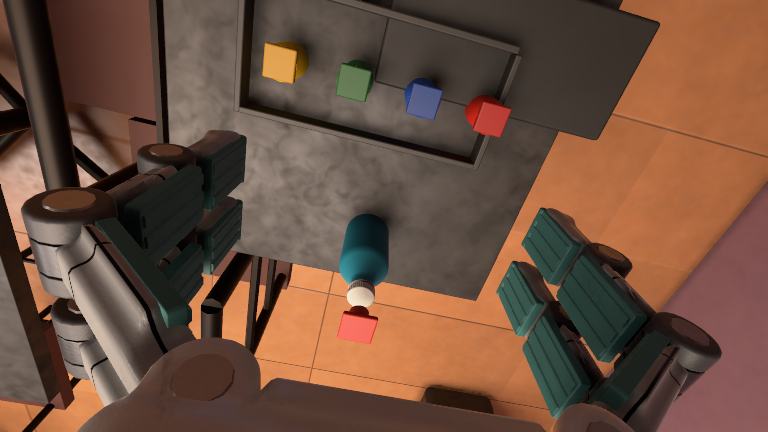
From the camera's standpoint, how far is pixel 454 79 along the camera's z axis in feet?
1.363

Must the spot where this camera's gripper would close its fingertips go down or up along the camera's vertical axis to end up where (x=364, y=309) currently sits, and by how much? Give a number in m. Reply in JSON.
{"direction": "down", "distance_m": 0.096}

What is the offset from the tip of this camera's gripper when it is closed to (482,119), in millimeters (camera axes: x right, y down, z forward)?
(110, -111, 241)

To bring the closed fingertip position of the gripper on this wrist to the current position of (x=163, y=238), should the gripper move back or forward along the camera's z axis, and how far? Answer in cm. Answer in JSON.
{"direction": "back", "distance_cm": 5.9}

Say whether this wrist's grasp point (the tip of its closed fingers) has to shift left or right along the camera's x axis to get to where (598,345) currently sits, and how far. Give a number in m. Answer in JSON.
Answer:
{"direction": "right", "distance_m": 0.061}

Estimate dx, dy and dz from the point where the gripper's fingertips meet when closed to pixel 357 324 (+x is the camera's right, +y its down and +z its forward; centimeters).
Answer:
(-2.7, 10.6, 19.9)

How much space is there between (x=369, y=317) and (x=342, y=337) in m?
0.039

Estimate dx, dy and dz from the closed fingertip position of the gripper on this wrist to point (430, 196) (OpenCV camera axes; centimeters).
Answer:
(6.6, -3.1, 34.9)

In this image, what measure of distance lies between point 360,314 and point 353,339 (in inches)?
1.28

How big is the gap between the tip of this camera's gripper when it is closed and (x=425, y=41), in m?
0.324

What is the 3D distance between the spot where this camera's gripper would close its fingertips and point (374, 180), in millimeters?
343

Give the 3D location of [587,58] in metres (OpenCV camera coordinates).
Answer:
(0.237, -0.183, 0.403)

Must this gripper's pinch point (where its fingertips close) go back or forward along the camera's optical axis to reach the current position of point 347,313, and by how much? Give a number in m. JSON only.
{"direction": "forward", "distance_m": 0.194}

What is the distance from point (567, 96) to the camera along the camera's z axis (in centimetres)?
42.3

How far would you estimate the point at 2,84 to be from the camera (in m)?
1.165

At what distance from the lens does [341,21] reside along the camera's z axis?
396mm

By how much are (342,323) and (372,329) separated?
0.102 ft

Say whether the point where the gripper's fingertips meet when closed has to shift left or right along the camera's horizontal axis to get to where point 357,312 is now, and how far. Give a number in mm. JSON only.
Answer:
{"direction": "left", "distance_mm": 28}

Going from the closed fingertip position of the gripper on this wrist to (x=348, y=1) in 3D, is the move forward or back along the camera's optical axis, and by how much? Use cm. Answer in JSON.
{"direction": "forward", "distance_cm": 21.3}

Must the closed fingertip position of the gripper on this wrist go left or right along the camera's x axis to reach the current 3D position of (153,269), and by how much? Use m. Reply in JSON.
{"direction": "left", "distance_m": 0.043}
